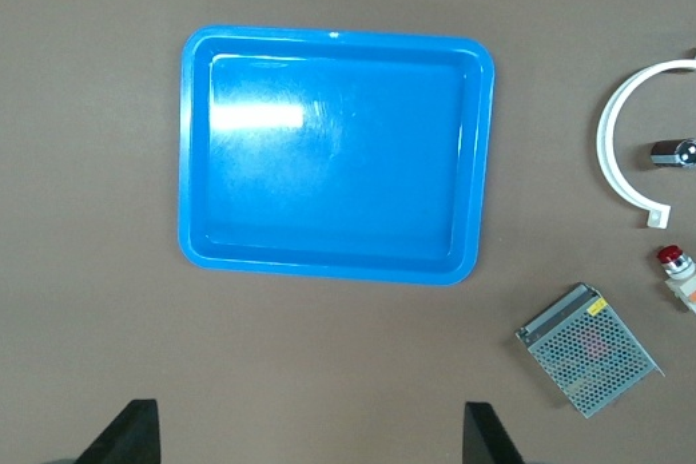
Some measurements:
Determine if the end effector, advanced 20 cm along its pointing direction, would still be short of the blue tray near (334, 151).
Yes.
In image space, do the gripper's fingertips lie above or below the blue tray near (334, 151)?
Below.
